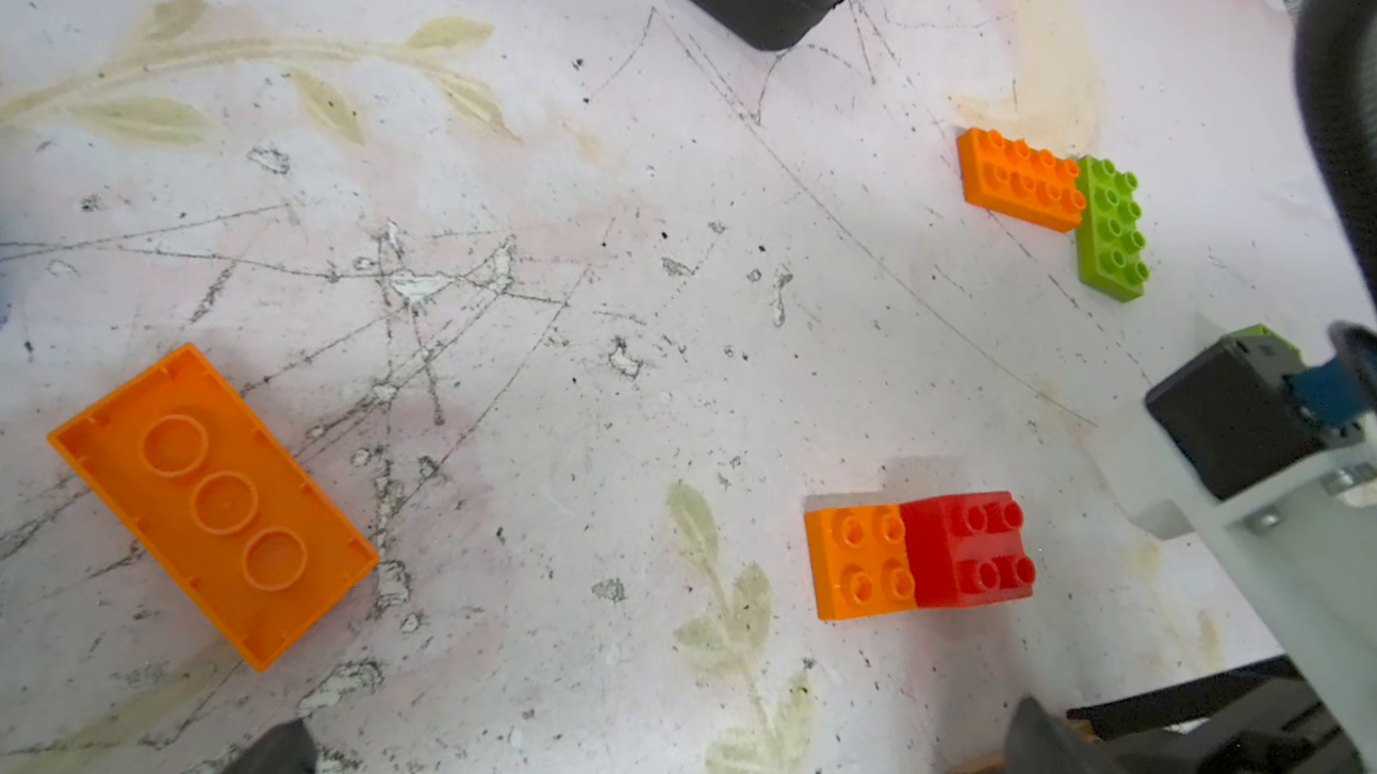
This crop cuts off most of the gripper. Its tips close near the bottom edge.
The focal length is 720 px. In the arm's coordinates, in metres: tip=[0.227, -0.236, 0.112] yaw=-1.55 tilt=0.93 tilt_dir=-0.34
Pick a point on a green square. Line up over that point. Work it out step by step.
Green square: pixel (1110, 239)
Spot straight below the gripper: (495, 718)
Offset right in the image ~ 0.266 m
Offset up in the image ~ 0.185 m
Image right, in the arm's axes = (cos(yaw), sin(yaw)) = (cos(-1.55), sin(-1.55)) = (0.021, -1.000)
Image up, in the arm's axes = (-sin(yaw), cos(yaw)) = (1.000, 0.021)
Move = offset right * image right + offset up * image up = 0.266 * (0.021, -1.000) + 0.185 * (1.000, 0.021) = (0.191, -0.262) m
Target = tip + move = (0.227, -0.236) + (0.191, -0.262) = (0.418, -0.498) m
Distance to move = sqrt(0.191**2 + (-0.262)**2) = 0.324 m
Already lined up (within 0.02 m)? 0.324 >= 0.02, so no
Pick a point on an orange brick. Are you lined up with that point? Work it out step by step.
Orange brick: pixel (265, 554)
Spot straight below the gripper: (495, 718)
Offset right in the image ~ -0.056 m
Offset up in the image ~ 0.033 m
Image right, in the arm's axes = (cos(yaw), sin(yaw)) = (cos(-1.55), sin(-1.55)) = (0.021, -1.000)
Image up, in the arm's axes = (-sin(yaw), cos(yaw)) = (1.000, 0.021)
Move = offset right * image right + offset up * image up = -0.056 * (0.021, -1.000) + 0.033 * (1.000, 0.021) = (0.032, 0.057) m
Target = tip + move = (0.227, -0.236) + (0.032, 0.057) = (0.259, -0.179) m
Distance to move = sqrt(0.032**2 + 0.057**2) = 0.065 m
Lined up (within 0.02 m)? 0.065 >= 0.02, so no
